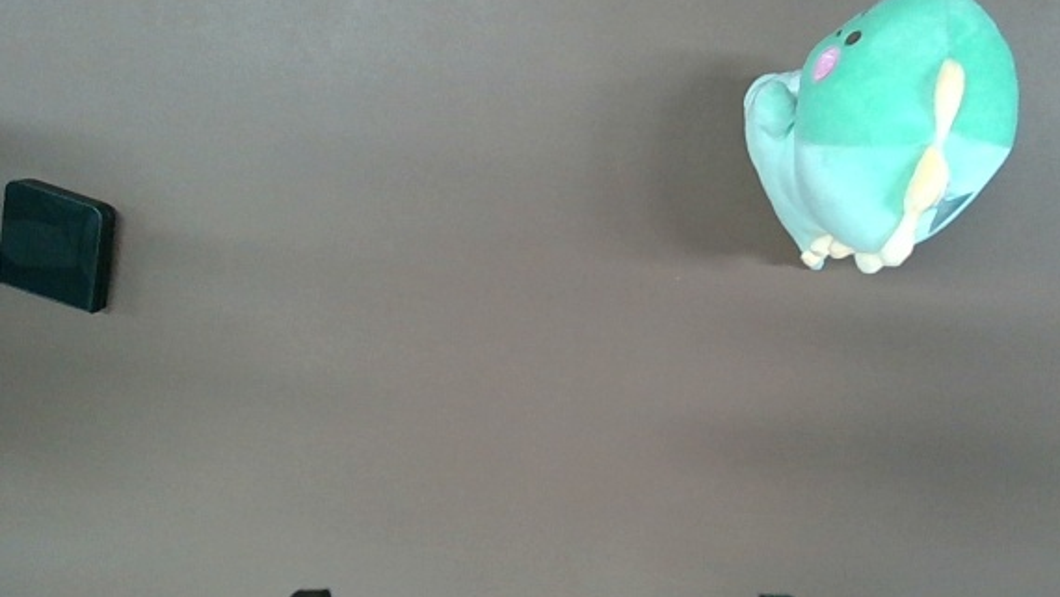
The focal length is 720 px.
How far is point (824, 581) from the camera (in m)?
0.596
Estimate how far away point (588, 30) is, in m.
0.486
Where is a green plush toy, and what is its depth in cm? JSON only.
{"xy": [878, 142], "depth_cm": 33.2}
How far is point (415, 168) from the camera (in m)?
0.517
